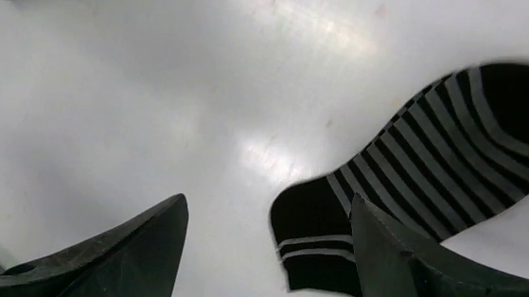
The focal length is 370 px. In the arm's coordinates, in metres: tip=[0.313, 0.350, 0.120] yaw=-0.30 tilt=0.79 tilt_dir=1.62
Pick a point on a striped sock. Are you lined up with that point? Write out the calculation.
Striped sock: pixel (478, 139)
Going straight down, the gripper lands at: (326, 165)
Gap right in the image: about 0.088 m
Gap up in the image: about 0.020 m
Image right, in the arm's axes = (cos(yaw), sin(yaw)) = (cos(-0.30), sin(-0.30)) = (0.955, -0.296)
Image up, in the arm's axes = (-sin(yaw), cos(yaw)) = (0.296, 0.955)
Move = gap right * image right + gap up * image up = 0.088 * (0.955, -0.296) + 0.020 * (0.296, 0.955) = (0.090, -0.007) m
Goal = tip + move = (0.313, 0.350) + (0.090, -0.007) = (0.403, 0.343) m
Distance to move = sqrt(0.090^2 + (-0.007)^2) = 0.090 m
Lined up (within 0.02 m)? 0.090 >= 0.02, so no
